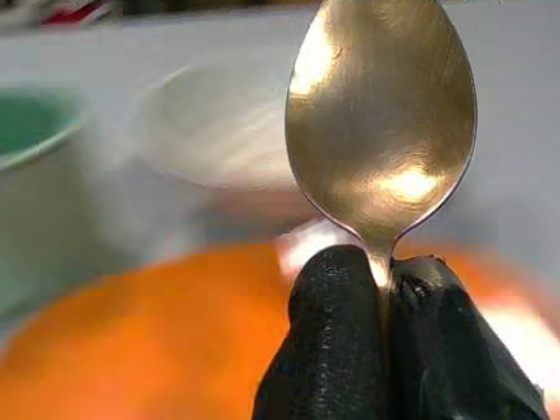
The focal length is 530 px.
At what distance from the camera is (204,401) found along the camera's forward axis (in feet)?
0.678

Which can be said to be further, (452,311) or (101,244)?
(101,244)

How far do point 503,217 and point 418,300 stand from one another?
239 millimetres

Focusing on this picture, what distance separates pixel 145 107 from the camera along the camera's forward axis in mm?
292

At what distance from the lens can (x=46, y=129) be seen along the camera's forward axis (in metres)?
0.256

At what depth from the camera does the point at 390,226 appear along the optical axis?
0.363 feet

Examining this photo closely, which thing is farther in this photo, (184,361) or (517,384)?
(184,361)

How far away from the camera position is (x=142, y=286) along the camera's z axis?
250 mm

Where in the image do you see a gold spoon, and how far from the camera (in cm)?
(383, 103), 11.3 cm

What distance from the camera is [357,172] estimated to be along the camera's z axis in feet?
0.374

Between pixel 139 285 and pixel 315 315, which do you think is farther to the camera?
pixel 139 285

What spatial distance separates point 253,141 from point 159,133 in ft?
0.202

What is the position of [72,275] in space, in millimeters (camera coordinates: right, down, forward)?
(-96, 31, 257)

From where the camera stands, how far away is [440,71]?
0.366ft

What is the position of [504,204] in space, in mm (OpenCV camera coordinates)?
(132, -3, 301)

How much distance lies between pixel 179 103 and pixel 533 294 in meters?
0.216

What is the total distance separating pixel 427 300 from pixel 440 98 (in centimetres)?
5.3

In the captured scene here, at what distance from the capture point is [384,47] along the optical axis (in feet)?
0.374
